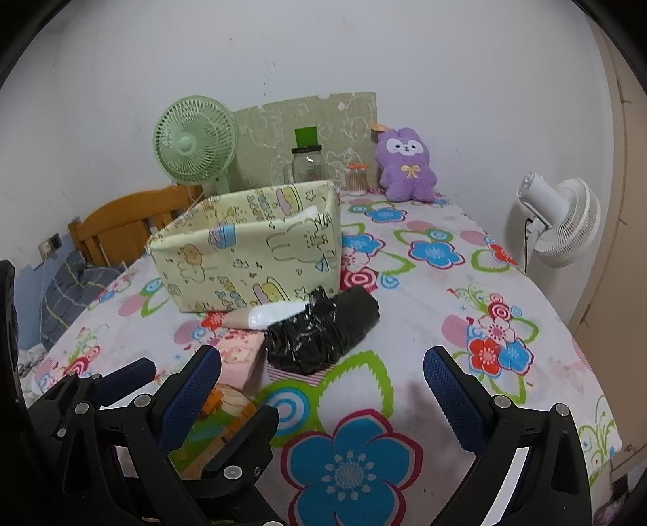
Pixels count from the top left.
<question>What would the coordinates of the purple plush bunny be in the camera's reference frame (x right, y forward, z up), in inches?</question>
<answer>(7.7, 20.2, 8.9)</answer>
